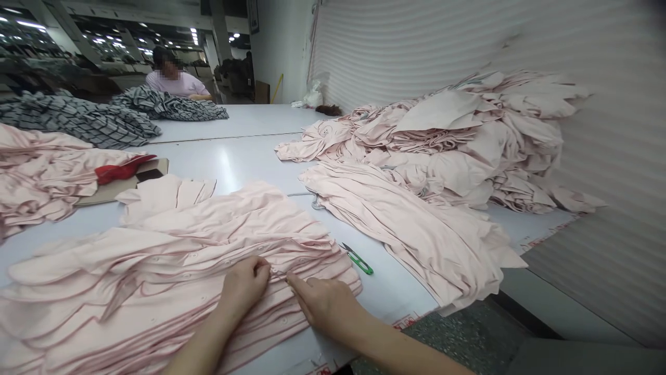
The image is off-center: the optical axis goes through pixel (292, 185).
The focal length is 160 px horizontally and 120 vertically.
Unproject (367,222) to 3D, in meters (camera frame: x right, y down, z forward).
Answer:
(0.219, 0.143, 0.477)

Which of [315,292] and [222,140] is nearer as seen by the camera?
[315,292]

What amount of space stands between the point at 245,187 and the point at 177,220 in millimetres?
245

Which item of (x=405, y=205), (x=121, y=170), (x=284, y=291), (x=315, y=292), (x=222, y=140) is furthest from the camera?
(x=222, y=140)

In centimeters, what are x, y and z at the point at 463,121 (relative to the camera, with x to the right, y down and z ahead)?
(52.6, -26.2, 50.1)

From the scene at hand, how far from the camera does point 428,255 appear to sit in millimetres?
386

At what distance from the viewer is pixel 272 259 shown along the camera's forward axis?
37.8cm

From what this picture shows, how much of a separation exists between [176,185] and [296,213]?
44.1cm

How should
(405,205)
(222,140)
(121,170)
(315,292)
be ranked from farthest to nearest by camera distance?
(222,140)
(121,170)
(405,205)
(315,292)

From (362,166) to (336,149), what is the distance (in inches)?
11.95

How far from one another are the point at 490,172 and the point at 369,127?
46.5 centimetres

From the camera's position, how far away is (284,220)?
46.0 cm

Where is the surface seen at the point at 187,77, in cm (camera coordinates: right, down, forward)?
(-107.3, -145.2, 163.9)

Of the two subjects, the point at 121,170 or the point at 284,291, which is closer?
the point at 284,291

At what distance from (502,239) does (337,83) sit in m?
1.955

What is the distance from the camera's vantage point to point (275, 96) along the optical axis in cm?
256.4

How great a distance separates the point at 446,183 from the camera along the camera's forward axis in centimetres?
53.9

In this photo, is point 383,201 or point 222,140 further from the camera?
point 222,140

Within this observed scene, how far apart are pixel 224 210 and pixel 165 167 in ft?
1.625

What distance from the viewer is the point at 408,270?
39.0cm

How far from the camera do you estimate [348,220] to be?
1.626 ft

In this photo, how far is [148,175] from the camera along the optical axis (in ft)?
2.190

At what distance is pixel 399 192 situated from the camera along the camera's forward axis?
1.630ft
